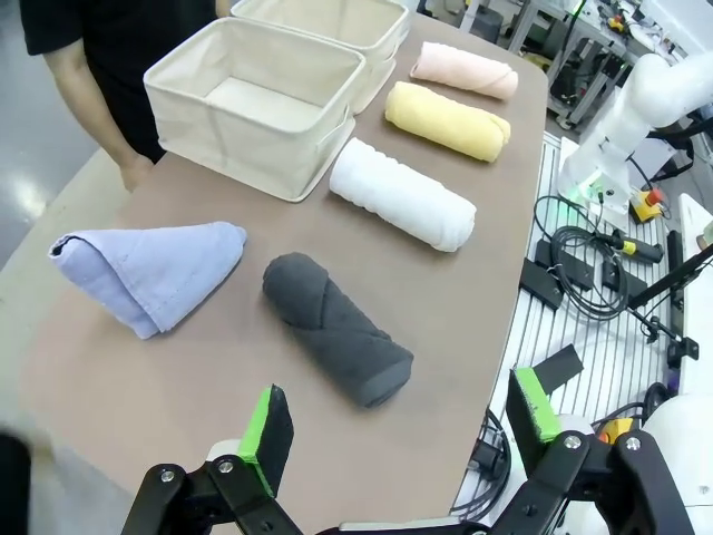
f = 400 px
For the dark grey roll, the width is 7.3 centimetres.
From the lens, the dark grey roll is about 43.9 centimetres away.
Physically, the dark grey roll is about 20.8 centimetres in length.
